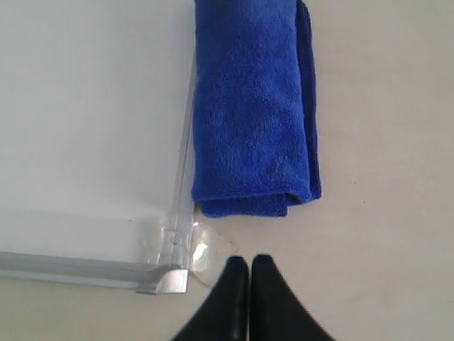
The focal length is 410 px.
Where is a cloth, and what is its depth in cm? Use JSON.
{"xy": [255, 130], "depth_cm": 23.9}
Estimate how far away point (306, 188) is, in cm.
24.6
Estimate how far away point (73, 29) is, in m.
0.282
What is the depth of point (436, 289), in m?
0.265
